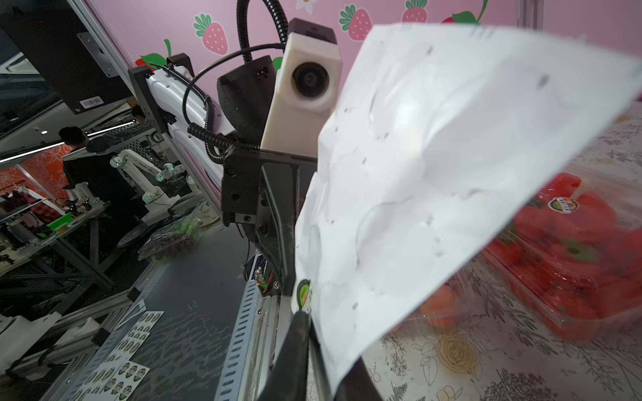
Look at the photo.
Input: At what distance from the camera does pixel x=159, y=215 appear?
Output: 122.4 cm
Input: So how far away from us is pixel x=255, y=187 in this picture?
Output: 16.5 cm
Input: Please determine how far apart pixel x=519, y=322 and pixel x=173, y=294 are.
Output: 66.7 cm
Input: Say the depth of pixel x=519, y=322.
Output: 24.4 cm
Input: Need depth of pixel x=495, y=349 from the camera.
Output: 23.5 cm
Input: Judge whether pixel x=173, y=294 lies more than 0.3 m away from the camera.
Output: yep
